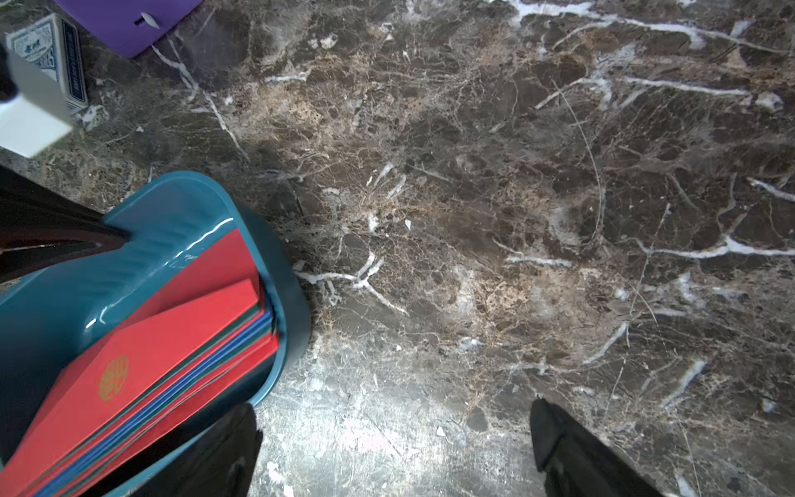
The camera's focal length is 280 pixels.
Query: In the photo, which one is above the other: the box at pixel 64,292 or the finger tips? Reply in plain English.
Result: In the photo, the box at pixel 64,292 is above the finger tips.
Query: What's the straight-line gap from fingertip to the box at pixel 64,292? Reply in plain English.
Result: The straight-line distance between the gripper tips and the box at pixel 64,292 is 30.6 cm.
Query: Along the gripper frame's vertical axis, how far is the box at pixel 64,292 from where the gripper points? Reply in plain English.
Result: The up/down offset of the box at pixel 64,292 from the tool axis, in gripper coordinates, is 4.1 cm down.
